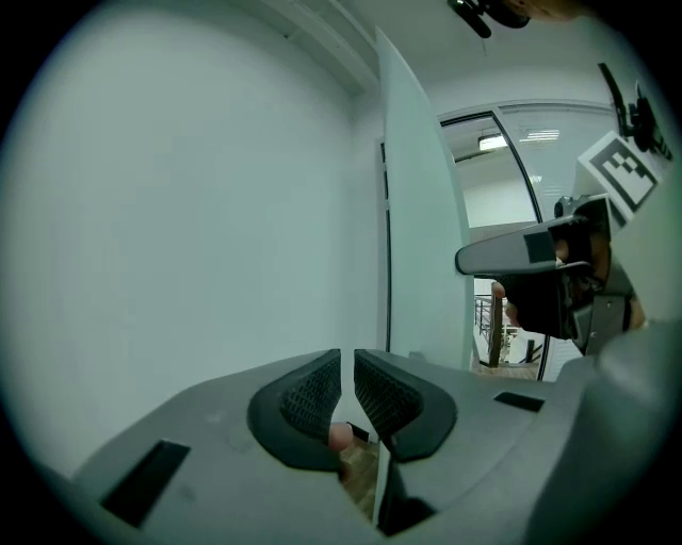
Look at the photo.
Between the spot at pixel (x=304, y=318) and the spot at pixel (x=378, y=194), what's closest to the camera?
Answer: spot at pixel (x=304, y=318)
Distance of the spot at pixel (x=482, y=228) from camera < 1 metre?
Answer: Nope
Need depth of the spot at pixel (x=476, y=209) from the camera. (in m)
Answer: 2.13
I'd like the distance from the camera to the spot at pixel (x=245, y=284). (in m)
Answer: 0.61
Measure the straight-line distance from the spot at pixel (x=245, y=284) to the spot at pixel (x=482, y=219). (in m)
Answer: 3.18
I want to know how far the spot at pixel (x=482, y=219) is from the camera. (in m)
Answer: 2.08
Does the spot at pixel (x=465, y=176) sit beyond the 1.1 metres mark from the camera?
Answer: Yep
